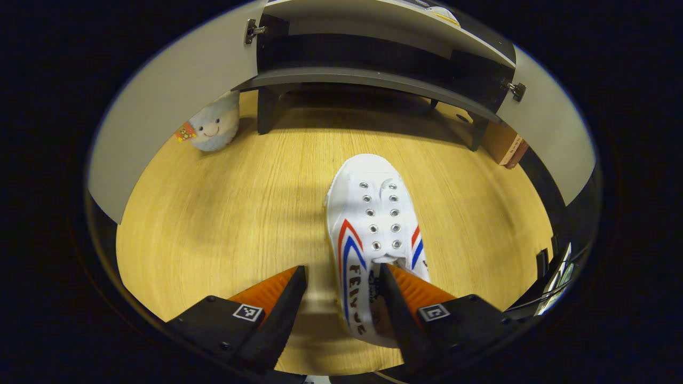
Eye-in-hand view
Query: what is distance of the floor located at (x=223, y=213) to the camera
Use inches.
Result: Approximately 6.7 in.
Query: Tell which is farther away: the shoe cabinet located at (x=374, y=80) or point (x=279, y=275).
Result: The farther one is the shoe cabinet located at (x=374, y=80).
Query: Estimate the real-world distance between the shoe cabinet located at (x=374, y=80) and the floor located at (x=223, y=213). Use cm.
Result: 26.3 cm
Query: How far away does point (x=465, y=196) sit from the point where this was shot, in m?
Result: Close to 0.222 m.
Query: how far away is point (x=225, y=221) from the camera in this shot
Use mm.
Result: Around 166 mm.
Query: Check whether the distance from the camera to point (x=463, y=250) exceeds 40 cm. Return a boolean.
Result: False
